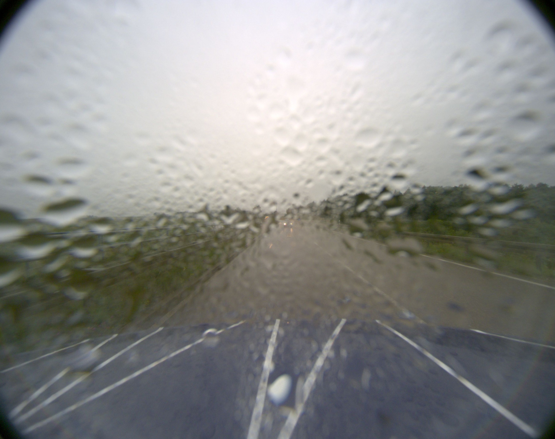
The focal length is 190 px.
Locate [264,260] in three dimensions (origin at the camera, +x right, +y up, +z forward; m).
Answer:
(-0.58, -1.61, 8.03)

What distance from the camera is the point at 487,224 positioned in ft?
216

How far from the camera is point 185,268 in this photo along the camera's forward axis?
634 centimetres

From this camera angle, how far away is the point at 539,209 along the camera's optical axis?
74.0m

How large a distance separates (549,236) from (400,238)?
6884 millimetres

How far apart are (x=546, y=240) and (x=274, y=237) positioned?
1619cm

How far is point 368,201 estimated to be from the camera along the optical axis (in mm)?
30070

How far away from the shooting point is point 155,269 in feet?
14.3

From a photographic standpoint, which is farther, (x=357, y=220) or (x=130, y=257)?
(x=357, y=220)

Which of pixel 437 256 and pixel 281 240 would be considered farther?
pixel 281 240

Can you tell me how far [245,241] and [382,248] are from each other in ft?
28.2

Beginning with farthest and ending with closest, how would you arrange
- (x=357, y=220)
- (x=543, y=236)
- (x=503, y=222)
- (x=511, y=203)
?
1. (x=511, y=203)
2. (x=503, y=222)
3. (x=357, y=220)
4. (x=543, y=236)

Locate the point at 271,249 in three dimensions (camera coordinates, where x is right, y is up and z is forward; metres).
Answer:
(-0.42, -1.56, 10.90)

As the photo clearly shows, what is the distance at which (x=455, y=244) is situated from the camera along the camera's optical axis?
23.8 ft

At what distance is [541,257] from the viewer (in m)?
4.86

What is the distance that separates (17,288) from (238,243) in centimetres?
852

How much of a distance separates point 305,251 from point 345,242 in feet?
14.3

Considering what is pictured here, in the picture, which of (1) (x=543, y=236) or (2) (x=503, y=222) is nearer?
(1) (x=543, y=236)

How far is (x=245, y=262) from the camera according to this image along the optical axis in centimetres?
780

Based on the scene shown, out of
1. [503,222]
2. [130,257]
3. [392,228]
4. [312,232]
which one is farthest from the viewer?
[503,222]

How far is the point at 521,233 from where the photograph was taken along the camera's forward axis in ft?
35.7

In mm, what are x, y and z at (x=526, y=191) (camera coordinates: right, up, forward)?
(99027, 11800, 77720)

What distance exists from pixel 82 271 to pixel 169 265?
12.9 feet
